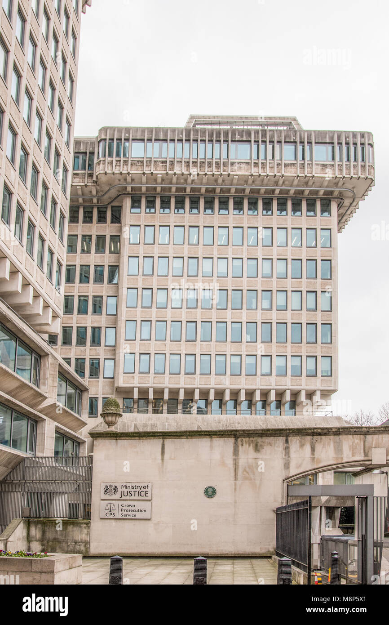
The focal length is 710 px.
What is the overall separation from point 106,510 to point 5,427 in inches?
355

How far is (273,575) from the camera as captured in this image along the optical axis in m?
19.9

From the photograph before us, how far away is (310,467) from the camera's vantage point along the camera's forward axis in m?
25.9

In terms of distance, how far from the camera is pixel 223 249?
200 feet

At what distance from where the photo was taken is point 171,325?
2341 inches

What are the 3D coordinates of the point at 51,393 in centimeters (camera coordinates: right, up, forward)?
(-788, -444, 3900)

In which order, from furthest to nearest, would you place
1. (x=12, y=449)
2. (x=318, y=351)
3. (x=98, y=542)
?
1. (x=318, y=351)
2. (x=12, y=449)
3. (x=98, y=542)

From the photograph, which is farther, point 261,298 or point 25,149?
point 261,298

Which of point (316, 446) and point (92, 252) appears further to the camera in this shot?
point (92, 252)

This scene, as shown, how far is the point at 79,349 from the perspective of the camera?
6091 cm

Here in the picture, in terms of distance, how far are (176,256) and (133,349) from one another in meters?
8.80

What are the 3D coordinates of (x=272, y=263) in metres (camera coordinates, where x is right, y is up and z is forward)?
(6.69, 4.22, 60.78)

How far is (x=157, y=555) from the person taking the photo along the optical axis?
25.6 m

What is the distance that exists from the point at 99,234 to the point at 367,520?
5191cm

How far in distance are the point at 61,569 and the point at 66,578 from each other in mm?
393

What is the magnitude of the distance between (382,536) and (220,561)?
1078 cm

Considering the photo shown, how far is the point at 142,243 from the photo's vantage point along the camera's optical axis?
201 ft

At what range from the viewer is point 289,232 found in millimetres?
61344

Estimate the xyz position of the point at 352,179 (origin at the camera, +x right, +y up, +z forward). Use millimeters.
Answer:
(13334, 11248, 59812)

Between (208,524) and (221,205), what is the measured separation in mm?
40213

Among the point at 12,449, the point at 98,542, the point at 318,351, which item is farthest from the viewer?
the point at 318,351

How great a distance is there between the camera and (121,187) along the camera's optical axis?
2437 inches

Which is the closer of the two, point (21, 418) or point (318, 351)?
point (21, 418)
